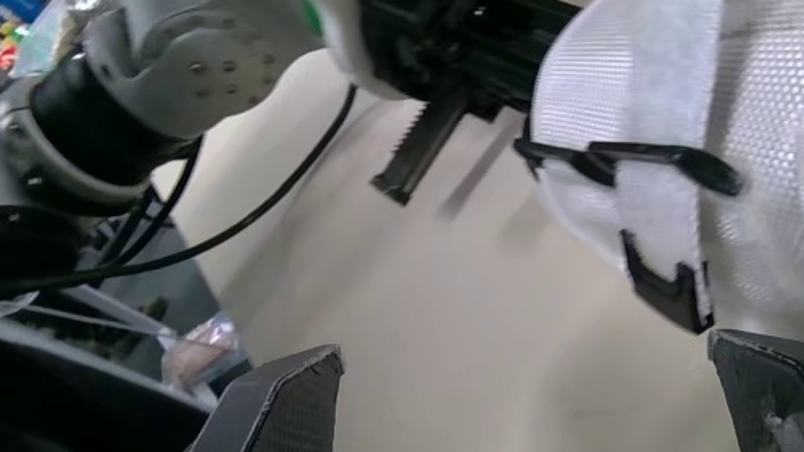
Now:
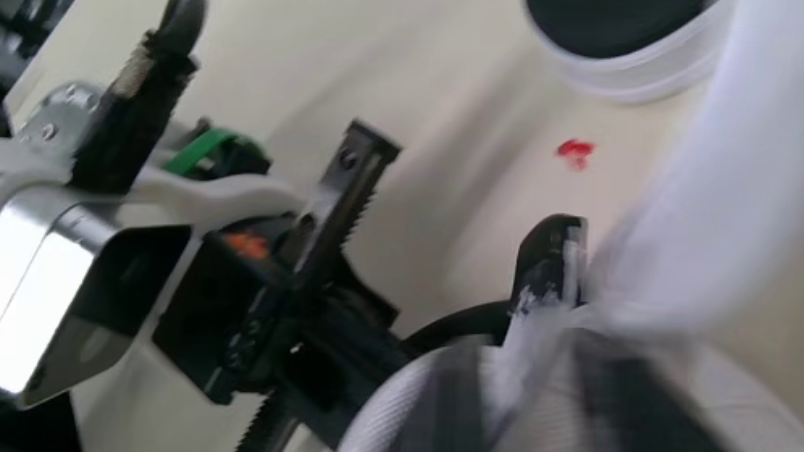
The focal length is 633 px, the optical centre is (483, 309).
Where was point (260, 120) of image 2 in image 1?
hidden
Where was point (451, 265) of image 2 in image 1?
hidden
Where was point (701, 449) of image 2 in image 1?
on the gripper
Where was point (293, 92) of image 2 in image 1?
out of view
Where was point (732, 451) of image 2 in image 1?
on the gripper
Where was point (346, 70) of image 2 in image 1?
out of view
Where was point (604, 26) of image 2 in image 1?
out of view
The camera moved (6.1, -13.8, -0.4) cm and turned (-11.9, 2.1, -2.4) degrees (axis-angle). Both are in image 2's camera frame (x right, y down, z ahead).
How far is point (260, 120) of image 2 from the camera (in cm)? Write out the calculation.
Same point in image 1: hidden, so can't triangulate
Depth by eye: about 31.3 cm
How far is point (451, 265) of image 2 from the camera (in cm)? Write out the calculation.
Same point in image 1: hidden, so can't triangulate
Depth by eye: about 21.5 cm
